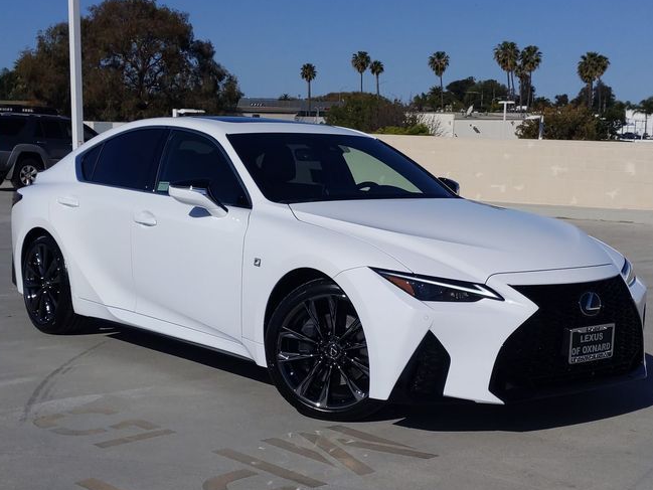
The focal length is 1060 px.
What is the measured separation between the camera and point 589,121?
60.2m

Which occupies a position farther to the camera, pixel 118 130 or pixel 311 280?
pixel 118 130

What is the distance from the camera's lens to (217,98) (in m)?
66.3

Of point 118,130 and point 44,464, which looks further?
point 118,130

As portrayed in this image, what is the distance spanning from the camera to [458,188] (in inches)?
307

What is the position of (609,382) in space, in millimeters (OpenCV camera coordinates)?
(1530, 746, 5722)

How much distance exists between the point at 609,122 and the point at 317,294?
245ft

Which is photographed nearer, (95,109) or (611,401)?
(611,401)

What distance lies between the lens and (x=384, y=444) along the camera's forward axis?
5.44 m

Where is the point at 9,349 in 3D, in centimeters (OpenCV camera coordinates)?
(-227, 75, 757)

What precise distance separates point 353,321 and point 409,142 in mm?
23319

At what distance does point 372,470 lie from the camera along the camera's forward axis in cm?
502

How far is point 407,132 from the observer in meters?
40.6

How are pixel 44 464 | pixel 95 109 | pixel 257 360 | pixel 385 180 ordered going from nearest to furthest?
pixel 44 464
pixel 257 360
pixel 385 180
pixel 95 109

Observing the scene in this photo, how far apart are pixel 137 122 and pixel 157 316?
1.63 meters

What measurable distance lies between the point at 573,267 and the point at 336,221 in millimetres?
1308

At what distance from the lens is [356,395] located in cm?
560

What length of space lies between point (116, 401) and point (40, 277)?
209 centimetres

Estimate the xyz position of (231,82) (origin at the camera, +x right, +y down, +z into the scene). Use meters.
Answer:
(-6.02, -10.37, 67.58)

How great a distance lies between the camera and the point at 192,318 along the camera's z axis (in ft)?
21.6

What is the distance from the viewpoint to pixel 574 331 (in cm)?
545

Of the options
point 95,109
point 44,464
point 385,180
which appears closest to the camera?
point 44,464

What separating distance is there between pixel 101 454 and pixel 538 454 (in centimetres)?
219
